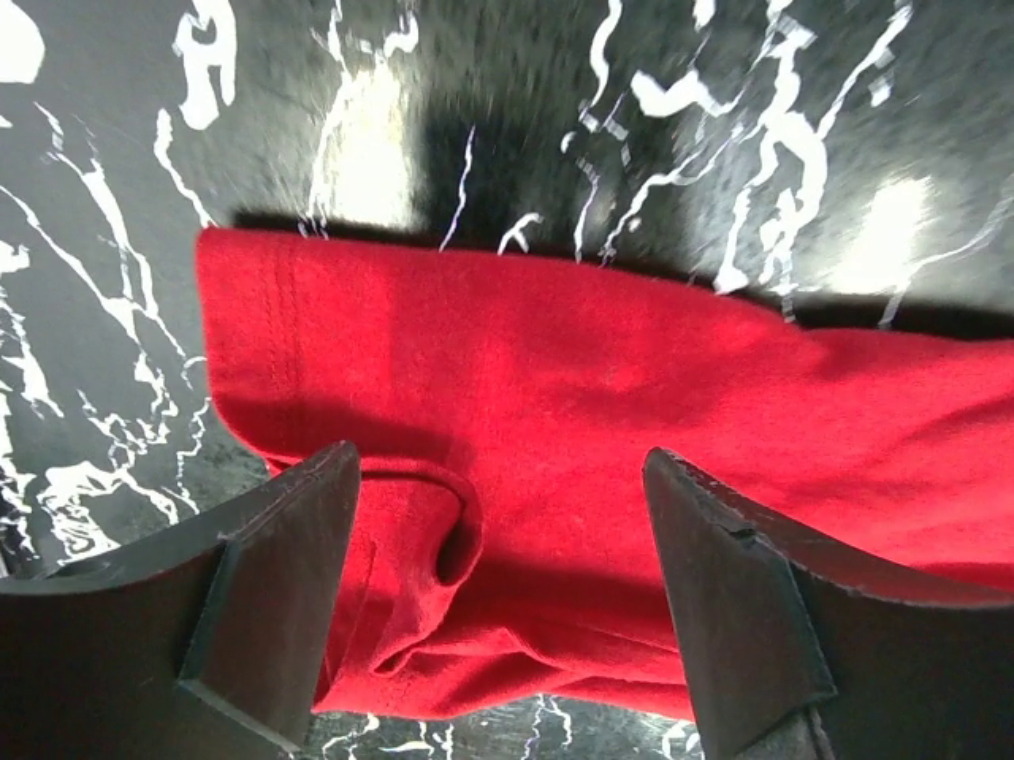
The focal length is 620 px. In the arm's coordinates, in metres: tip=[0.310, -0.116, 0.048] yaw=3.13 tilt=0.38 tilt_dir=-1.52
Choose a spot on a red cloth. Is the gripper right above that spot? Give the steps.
Red cloth: at (504, 388)
Going straight down, the gripper lands at: (505, 404)
Offset right in the picture ≈ -0.001 m
Offset up in the picture ≈ 0.005 m
Picture right, in the arm's axes = (cos(yaw), sin(yaw)) = (cos(3.13), sin(3.13)) = (-1.000, 0.012)
Picture up, in the arm's axes = (-sin(yaw), cos(yaw)) = (-0.012, -1.000)
Move = offset right * picture right + offset up * picture up = -0.001 * (-1.000, 0.012) + 0.005 * (-0.012, -1.000) = (0.001, -0.005) m
Target = tip + move = (0.310, -0.116) + (0.001, -0.005) = (0.311, -0.121) m
Distance to move = sqrt(0.001^2 + (-0.005)^2) = 0.005 m
Lined up (within 0.02 m)? 0.005 < 0.02, so yes
